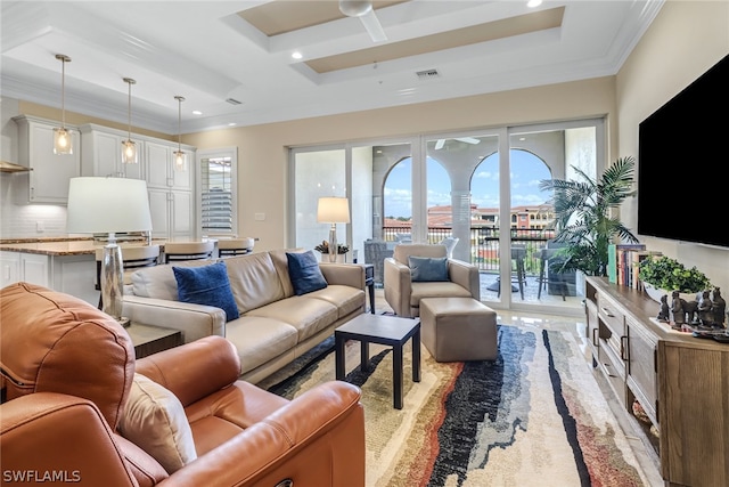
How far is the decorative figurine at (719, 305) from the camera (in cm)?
149.7
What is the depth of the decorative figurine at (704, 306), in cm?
151.6
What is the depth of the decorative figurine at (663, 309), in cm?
164.9
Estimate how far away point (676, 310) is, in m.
1.56
